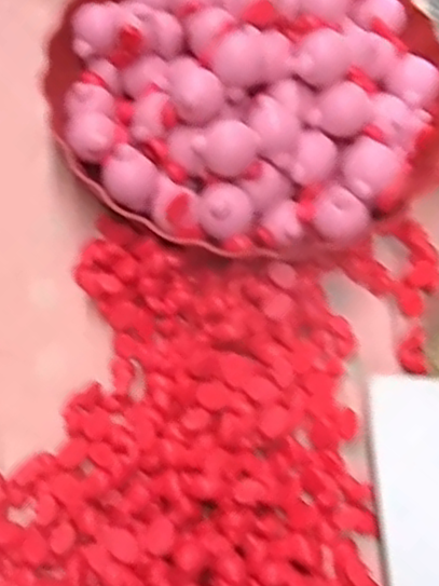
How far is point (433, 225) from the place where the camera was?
0.465m

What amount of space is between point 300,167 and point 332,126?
28 millimetres

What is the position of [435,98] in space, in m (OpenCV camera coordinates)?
(0.126, -0.115, 0.448)

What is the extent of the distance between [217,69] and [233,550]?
24.9 cm

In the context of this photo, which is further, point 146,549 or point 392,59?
point 392,59

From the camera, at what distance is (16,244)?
42.0cm

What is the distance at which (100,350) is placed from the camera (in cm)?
40.1

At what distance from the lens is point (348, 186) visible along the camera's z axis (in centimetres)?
40.2

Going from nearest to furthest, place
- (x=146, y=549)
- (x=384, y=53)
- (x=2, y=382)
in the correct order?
(x=146, y=549) → (x=2, y=382) → (x=384, y=53)

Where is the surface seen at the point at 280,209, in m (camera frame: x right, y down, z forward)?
(0.033, -0.047, 0.414)

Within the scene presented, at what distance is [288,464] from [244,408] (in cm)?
4.0

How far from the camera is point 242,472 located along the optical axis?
0.352 metres

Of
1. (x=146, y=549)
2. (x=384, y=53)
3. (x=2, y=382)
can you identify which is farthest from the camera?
(x=384, y=53)

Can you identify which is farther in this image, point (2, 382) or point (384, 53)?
point (384, 53)

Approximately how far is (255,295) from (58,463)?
0.138 m

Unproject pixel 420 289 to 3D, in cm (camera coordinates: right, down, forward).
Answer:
(11.3, -0.2, 43.1)

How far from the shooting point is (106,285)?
388 millimetres

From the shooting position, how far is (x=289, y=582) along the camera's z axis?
0.334 m

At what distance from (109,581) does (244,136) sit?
22.9 cm

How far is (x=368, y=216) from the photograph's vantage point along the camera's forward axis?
0.406m

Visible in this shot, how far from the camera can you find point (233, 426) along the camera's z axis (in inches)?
13.97

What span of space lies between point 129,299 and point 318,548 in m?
0.160
